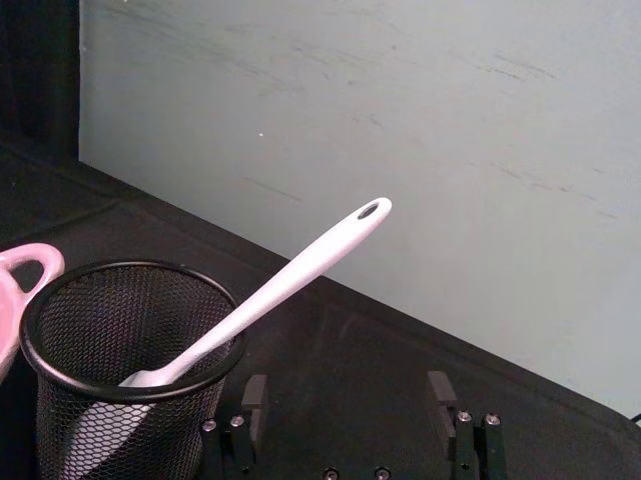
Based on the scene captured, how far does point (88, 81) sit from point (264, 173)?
42.3 cm

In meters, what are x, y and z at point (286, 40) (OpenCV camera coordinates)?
(-0.054, -0.329, 0.643)

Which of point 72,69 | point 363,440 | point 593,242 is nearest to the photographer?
point 363,440

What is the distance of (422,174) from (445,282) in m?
0.21

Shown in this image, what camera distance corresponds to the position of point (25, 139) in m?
0.49

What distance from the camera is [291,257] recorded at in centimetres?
80.7

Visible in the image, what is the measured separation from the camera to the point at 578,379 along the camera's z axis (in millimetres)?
706

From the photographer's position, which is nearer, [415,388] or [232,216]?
[415,388]

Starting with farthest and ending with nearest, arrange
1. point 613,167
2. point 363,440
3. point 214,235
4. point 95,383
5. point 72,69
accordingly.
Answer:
point 72,69 → point 613,167 → point 214,235 → point 363,440 → point 95,383

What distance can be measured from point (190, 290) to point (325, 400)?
0.16 m

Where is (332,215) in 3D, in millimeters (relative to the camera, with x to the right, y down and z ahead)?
(22, -47, 742)

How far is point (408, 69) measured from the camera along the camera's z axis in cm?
60.0

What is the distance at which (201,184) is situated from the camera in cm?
81.1

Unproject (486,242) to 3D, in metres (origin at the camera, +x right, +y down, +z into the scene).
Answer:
(0.280, 0.003, 0.663)

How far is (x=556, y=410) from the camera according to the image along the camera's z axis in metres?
0.37

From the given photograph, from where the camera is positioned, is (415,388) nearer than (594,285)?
Yes

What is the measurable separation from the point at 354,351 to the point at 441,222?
38.7 centimetres

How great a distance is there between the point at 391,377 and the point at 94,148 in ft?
2.74

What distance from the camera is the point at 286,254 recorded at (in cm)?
80.8

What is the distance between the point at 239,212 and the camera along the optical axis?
80.8 centimetres

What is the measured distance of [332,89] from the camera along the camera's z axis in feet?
2.13

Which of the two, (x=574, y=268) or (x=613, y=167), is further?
(x=574, y=268)

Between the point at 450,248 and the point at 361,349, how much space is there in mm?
388
